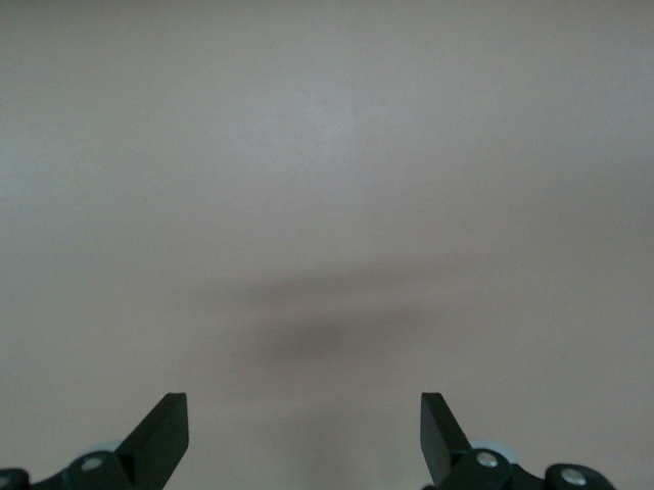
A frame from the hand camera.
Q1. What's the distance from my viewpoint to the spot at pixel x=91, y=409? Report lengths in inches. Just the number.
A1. 24.7

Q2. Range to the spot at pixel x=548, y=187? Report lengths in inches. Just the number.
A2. 22.4

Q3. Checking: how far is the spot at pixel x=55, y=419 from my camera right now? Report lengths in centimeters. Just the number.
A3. 63.1

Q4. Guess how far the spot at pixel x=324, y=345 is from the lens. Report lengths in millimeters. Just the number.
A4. 609

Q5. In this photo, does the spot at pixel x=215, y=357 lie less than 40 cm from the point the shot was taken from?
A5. no

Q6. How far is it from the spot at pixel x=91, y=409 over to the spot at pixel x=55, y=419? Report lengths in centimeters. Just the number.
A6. 6.1

